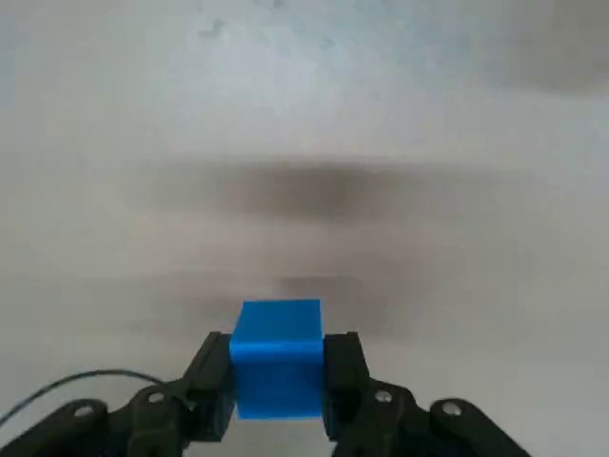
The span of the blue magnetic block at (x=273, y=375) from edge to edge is 3.1 centimeters.
